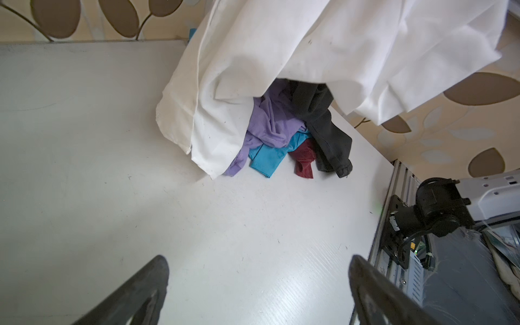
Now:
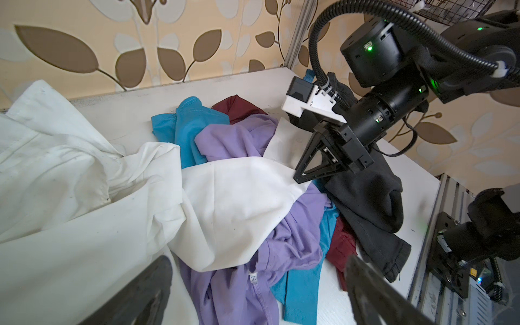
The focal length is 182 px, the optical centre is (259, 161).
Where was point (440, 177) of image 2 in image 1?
[394, 163]
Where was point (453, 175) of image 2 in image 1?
[404, 161]
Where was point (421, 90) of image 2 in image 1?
moved
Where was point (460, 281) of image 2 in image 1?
[404, 255]
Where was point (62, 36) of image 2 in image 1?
out of view
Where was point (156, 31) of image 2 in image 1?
out of view
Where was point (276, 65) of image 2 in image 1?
hidden
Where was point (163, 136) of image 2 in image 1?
hidden
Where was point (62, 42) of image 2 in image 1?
out of view
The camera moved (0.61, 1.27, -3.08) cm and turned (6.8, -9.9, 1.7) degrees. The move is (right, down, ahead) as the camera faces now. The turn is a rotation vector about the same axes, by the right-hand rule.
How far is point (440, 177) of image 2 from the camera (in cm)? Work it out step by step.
Same point in image 1: (394, 163)
Lens distortion: small
Without the rotation = (394, 163) rotated by (-6.8, 9.9, -1.7) degrees = (452, 182)
Shift in x = 452 - 440 = 12 px
Pixels from centre = 452 - 259 = 193 px
Depth = (focal length * move right - pixels from centre * move ahead) / shift = (182 * 0.61 - 193 * (-3.08)) / 12 = (111.02 - (-594.44)) / 12 = 705.46 / 12 = 58.8 cm
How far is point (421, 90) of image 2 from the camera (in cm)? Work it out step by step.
Same point in image 1: it moved, so can't triangulate
Estimated depth: about 23.1 cm
